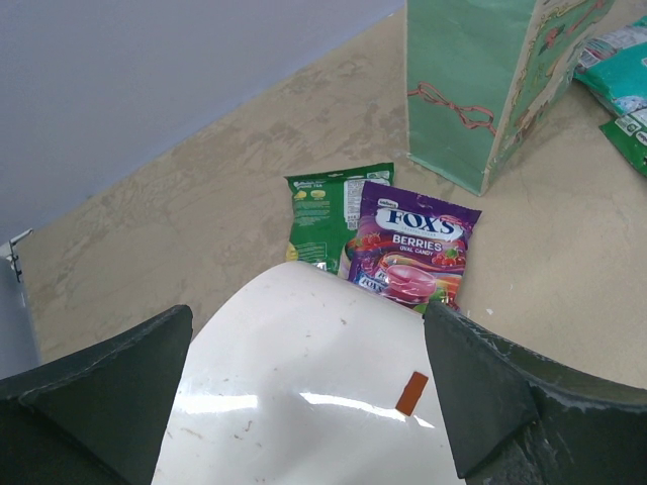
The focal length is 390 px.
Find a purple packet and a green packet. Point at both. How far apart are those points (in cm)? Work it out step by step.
Purple packet: pixel (409, 252), depth ~ 42.5 cm
Green packet: pixel (327, 199), depth ~ 48.9 cm
Offset across the image ~ 11.0 cm
Depth offset = 48.9 - 42.5 = 6.4 cm
Total distance = sqrt(offset across the image**2 + depth offset**2) = sqrt(11.0**2 + 6.4**2) = 12.7 cm
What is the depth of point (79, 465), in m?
0.081
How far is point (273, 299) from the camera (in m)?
0.218
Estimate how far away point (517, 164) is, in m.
0.488
